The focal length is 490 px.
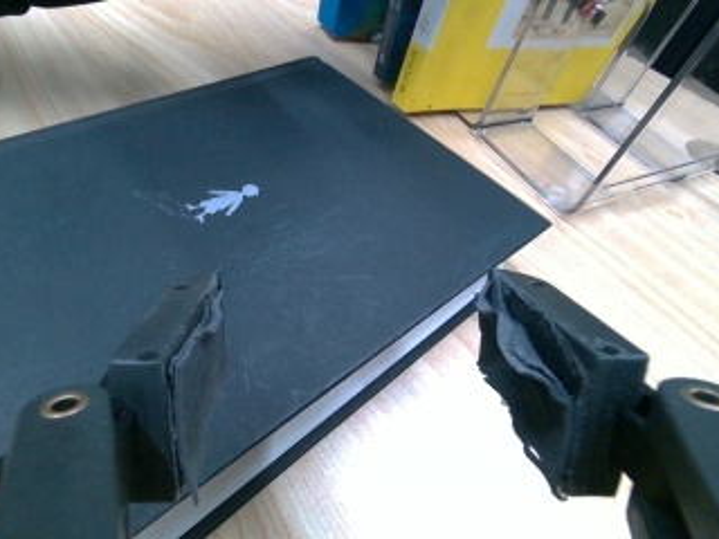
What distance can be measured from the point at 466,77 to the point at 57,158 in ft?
0.736

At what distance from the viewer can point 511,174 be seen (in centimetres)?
28.8

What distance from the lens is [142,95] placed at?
26.0 centimetres

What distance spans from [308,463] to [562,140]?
269 millimetres

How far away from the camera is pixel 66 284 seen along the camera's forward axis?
13.3 centimetres

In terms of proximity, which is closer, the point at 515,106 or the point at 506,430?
the point at 506,430

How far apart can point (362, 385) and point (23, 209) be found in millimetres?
126

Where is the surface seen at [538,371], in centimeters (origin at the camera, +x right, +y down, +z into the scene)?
(2.8, 1.6, 8.0)

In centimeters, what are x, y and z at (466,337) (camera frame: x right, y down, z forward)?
(4.3, 2.8, 20.3)

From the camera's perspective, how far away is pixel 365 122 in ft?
0.726

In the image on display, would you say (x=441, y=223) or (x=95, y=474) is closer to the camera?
(x=95, y=474)

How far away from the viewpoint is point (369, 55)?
0.348m

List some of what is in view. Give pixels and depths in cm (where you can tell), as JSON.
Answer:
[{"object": "black book", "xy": [117, 225], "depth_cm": 15.1}, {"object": "clear acrylic stand", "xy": [628, 124]}]

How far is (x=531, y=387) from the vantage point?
0.081m

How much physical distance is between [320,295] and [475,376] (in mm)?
77

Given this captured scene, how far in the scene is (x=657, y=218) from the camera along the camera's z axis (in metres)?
0.292

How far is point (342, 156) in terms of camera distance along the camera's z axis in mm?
202

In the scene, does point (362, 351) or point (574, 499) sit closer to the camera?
point (362, 351)
